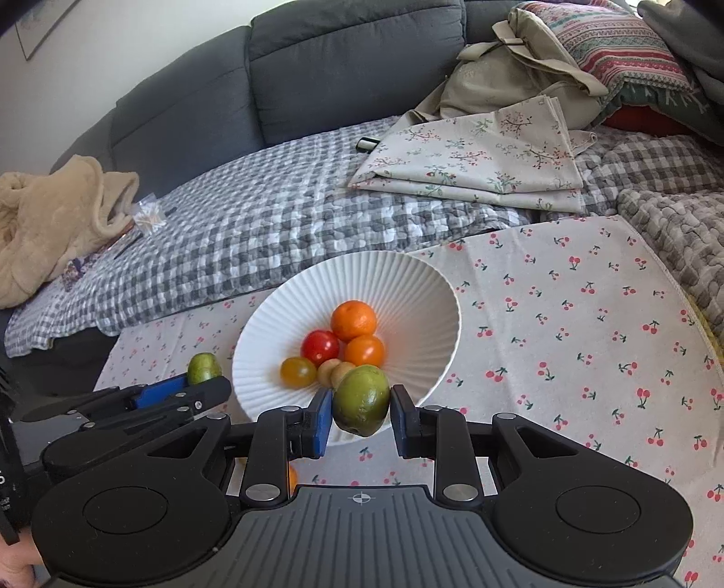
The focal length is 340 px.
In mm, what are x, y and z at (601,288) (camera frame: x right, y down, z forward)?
(233, -24, 270)

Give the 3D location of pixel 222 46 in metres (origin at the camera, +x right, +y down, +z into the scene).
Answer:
(-0.418, -0.798, 0.708)

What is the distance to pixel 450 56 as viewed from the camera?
0.600m

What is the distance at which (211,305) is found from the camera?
0.461m

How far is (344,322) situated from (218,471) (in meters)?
0.238

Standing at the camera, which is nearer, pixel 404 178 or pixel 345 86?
pixel 404 178

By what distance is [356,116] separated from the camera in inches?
28.50

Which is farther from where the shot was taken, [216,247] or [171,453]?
[216,247]

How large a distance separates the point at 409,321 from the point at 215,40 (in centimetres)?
107.8

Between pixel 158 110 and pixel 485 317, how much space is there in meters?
1.120

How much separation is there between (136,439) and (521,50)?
2.443 feet

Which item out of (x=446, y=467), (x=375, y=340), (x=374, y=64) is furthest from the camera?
(x=374, y=64)

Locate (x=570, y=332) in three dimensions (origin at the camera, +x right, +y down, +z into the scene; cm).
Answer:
(18.5, 1.7, 26.1)

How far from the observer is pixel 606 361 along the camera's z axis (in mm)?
228

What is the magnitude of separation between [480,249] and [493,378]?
5.89 inches

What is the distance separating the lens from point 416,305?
1.023 feet

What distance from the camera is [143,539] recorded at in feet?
0.123

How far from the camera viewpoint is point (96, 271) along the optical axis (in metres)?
0.664

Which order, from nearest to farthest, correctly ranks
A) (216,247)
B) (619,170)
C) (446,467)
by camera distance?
(446,467) → (619,170) → (216,247)

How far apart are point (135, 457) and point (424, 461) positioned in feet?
0.706

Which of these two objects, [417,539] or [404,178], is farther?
[404,178]

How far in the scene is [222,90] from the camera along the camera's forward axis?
2.442 feet

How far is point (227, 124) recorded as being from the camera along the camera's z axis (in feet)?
2.588
